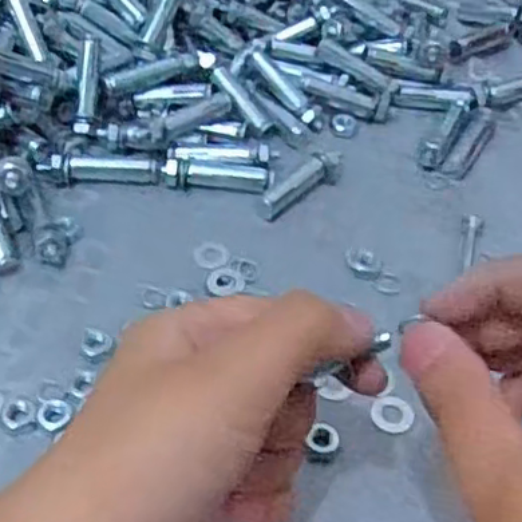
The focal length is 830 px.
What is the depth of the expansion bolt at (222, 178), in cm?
40.2
